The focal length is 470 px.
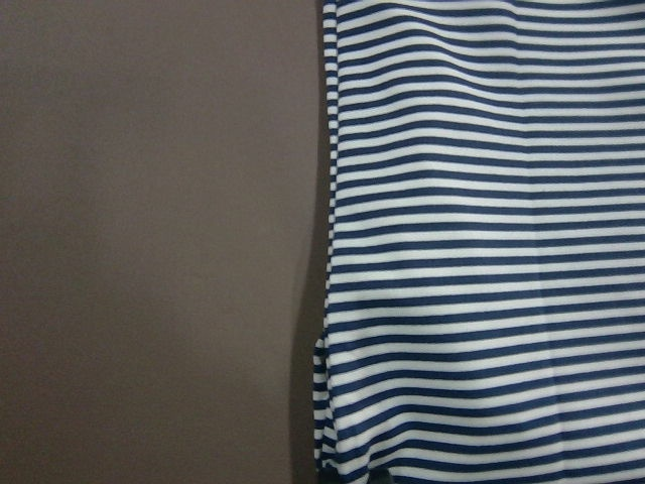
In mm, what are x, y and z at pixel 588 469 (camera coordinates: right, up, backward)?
(93, -79, -163)

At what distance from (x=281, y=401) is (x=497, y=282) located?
0.291 ft

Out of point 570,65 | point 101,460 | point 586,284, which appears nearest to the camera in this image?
point 101,460

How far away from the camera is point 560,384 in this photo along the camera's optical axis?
0.168m

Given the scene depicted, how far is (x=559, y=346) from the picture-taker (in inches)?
6.75

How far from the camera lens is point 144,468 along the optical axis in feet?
0.516

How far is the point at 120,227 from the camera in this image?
0.555 ft

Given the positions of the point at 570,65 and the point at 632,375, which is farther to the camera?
the point at 570,65

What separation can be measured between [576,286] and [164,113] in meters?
0.169

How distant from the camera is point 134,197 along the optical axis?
17.1cm

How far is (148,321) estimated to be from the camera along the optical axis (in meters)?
0.165

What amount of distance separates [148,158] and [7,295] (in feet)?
0.222

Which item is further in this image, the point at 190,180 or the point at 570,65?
the point at 570,65

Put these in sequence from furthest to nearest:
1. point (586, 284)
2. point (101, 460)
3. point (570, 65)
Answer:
1. point (570, 65)
2. point (586, 284)
3. point (101, 460)

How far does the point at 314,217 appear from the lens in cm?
17.7

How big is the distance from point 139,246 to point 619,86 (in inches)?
8.08

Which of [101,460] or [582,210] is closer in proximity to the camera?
[101,460]

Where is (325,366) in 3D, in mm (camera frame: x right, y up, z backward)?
(1, -43, -165)

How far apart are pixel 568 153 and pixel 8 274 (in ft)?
0.708

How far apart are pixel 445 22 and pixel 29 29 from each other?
6.45 inches

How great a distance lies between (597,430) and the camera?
16.6cm

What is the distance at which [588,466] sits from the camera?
16.3 centimetres

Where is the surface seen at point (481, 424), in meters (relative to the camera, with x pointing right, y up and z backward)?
(0.054, -0.061, -0.160)
